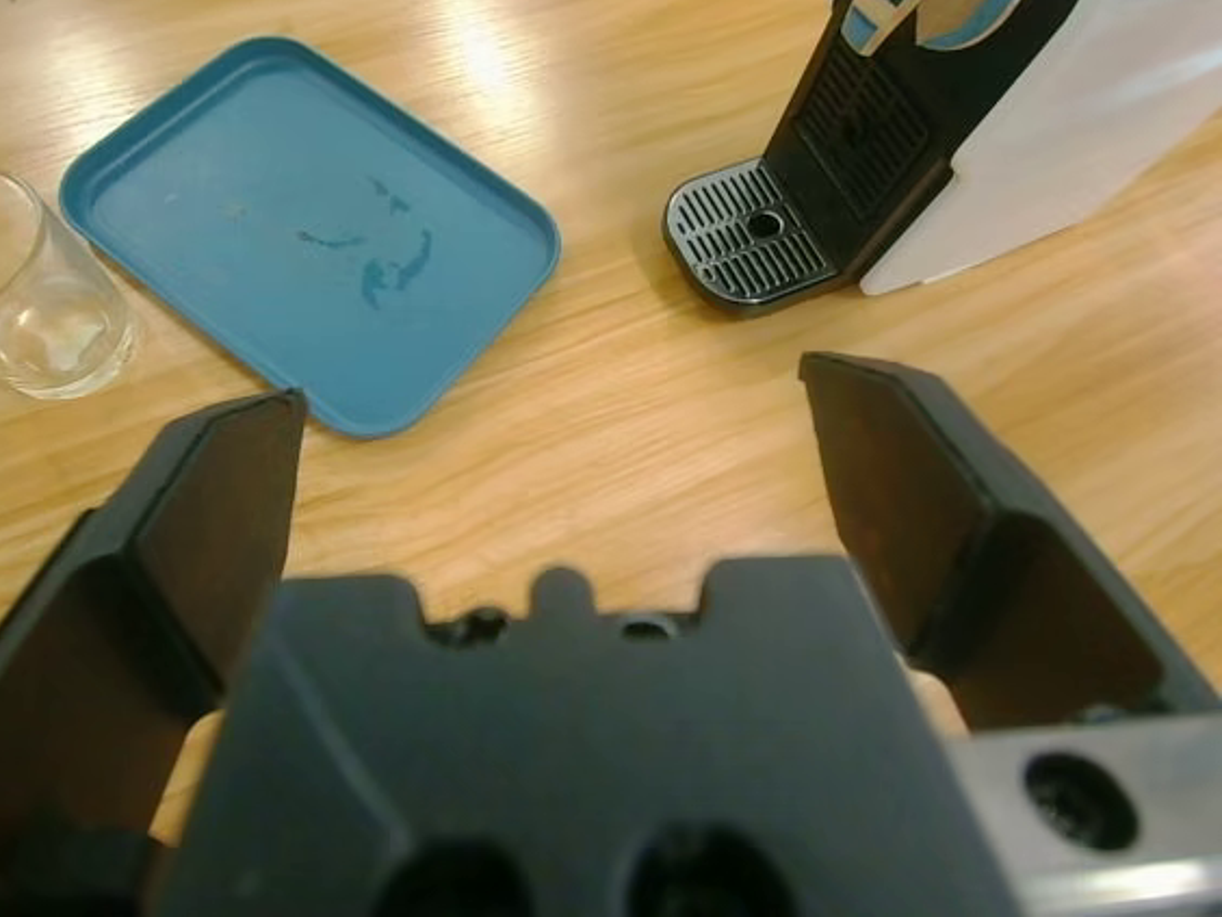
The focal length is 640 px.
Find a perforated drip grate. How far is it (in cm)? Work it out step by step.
Pixel: (742, 243)
Edge pixels: (699, 177), (780, 298)
Size in the image = √((780 − 699)² + (298 − 177)²) = 146 px
Real size ≈ 8.2 cm
Depth = focal length × real size ÷ size in the image = 640 × 8.2 ÷ 146 = 35.9 cm
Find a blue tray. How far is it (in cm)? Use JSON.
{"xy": [295, 213], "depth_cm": 35.6}
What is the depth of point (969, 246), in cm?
34.8
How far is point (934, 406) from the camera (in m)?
0.086
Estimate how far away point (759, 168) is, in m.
0.361
